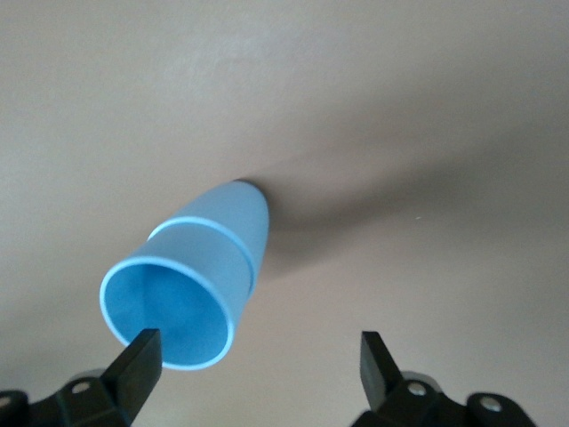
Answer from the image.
Please estimate how far pixel <355, 355> lies from pixel <411, 188>. Measure in centimeters. Reply in plain English.
About 19.5 cm.

Of pixel <240, 20> and pixel <252, 262>, which has the smaller depth? Reply in plain English.
Closer: pixel <252, 262>

Please tell me the depth of pixel <404, 59> as seen from the camera. Measure in centimeters. Reply in plain English.
I'd say 26.5 cm.

Where along the depth axis is pixel <355, 355>, counting from the camera (centimeters)? Reply in plain English.
The camera is 37.6 cm from pixel <355, 355>.

